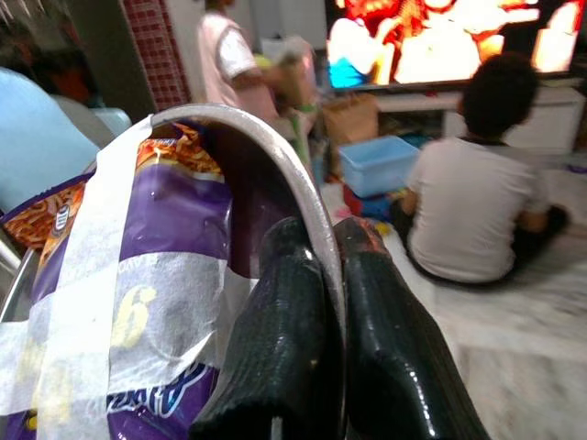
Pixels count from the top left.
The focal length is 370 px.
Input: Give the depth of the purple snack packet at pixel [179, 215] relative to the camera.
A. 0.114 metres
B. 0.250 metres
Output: A
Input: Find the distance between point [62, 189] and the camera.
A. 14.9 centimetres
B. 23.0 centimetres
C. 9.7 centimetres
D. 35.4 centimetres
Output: A
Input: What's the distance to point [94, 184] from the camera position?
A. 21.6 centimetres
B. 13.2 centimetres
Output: B
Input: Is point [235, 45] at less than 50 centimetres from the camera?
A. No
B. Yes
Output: A
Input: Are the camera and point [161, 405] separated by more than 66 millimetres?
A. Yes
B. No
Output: A
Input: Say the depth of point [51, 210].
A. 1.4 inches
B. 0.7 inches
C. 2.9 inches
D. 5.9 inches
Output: D
